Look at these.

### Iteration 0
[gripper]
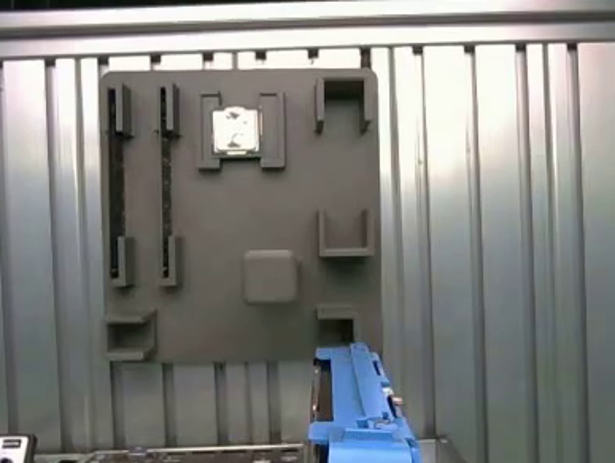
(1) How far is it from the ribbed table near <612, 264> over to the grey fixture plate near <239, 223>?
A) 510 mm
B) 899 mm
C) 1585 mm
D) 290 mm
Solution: D)

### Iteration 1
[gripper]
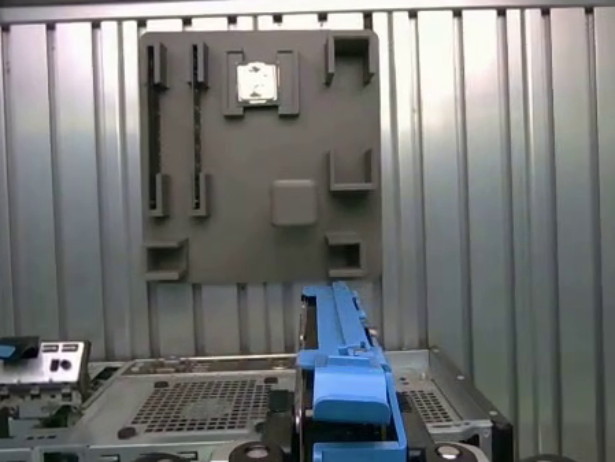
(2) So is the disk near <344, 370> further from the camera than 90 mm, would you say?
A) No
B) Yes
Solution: B)
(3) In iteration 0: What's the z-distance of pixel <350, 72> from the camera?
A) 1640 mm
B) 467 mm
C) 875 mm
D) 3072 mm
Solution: B)
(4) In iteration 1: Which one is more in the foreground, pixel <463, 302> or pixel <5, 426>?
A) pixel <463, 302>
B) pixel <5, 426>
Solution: B)
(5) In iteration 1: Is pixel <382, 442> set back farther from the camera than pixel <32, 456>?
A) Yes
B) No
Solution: B)
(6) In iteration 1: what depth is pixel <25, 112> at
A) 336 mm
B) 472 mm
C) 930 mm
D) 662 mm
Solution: B)
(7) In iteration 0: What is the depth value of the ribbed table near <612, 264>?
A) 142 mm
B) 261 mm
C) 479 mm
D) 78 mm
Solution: C)
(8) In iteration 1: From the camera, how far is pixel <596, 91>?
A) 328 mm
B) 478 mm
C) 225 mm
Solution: B)
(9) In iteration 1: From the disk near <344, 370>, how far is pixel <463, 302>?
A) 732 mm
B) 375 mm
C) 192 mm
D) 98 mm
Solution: B)
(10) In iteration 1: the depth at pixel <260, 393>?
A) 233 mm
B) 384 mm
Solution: B)
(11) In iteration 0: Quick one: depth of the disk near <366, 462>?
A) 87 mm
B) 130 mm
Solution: B)
